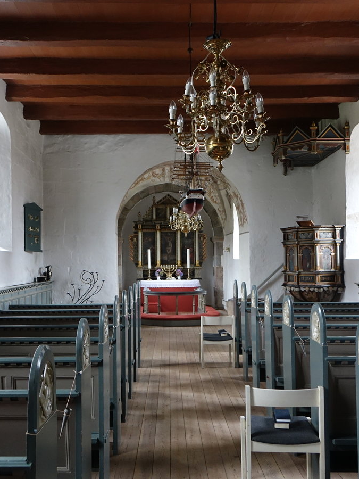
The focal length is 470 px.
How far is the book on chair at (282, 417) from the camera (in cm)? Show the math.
Endpoints: (282, 408), (282, 429)
Actual span ≈ 12.0 cm
Apparent span = 429 - 408 = 21 px
Depth = focal length * actual span / apparent span = 470 * 12.0 / 21 = 268.6 cm
